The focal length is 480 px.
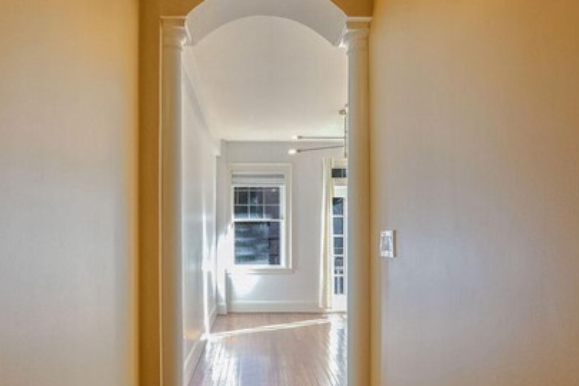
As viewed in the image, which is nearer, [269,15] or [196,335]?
[269,15]

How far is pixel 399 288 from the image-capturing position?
6.67 feet

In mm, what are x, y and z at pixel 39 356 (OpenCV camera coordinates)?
(-640, 418, 1163)

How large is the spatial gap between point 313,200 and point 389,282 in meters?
5.81

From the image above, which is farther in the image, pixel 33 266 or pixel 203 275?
pixel 203 275

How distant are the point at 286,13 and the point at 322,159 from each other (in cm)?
522

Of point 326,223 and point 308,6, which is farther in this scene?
point 326,223

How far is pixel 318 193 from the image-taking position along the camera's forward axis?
26.2 feet

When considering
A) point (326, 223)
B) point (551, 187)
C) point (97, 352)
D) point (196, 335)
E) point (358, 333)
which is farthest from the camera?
point (326, 223)

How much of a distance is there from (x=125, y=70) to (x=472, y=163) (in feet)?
4.93

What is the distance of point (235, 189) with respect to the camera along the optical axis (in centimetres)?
789

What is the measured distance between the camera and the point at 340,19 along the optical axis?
2627mm

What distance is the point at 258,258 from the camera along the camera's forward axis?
25.9ft

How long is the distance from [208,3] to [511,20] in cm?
170

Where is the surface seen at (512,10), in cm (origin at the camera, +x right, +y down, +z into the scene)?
(52, -42, 122)

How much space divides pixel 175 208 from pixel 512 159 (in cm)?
168

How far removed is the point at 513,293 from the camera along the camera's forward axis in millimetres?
1145

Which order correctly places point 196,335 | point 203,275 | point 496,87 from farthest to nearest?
1. point 203,275
2. point 196,335
3. point 496,87

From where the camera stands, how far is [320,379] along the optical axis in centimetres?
420

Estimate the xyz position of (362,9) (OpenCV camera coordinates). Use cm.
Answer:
(36, -92, 256)

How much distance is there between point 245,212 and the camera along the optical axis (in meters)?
7.89

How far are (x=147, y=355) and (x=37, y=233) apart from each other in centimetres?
130

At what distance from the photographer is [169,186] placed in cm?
244
